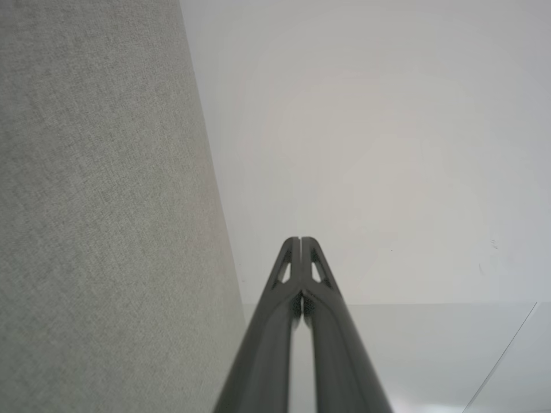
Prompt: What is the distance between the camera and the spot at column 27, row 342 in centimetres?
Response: 14.8

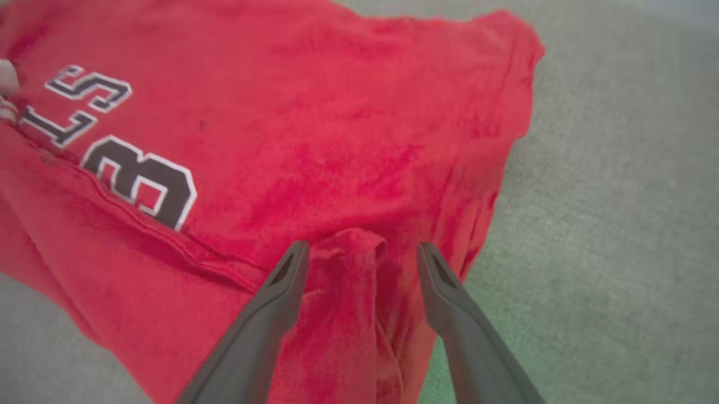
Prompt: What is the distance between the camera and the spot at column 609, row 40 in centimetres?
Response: 15.9

